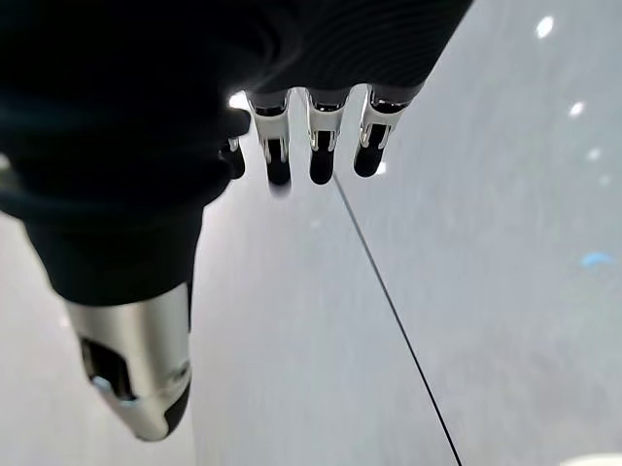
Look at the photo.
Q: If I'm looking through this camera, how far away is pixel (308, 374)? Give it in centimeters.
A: 75.3 cm
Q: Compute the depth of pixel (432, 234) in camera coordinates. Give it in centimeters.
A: 59.1 cm
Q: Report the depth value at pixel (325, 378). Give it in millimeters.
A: 715 mm
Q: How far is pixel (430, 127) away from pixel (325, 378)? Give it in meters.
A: 0.592 m
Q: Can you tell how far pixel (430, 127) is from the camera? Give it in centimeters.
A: 63.4 cm
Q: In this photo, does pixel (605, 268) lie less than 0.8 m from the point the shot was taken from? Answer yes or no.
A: yes
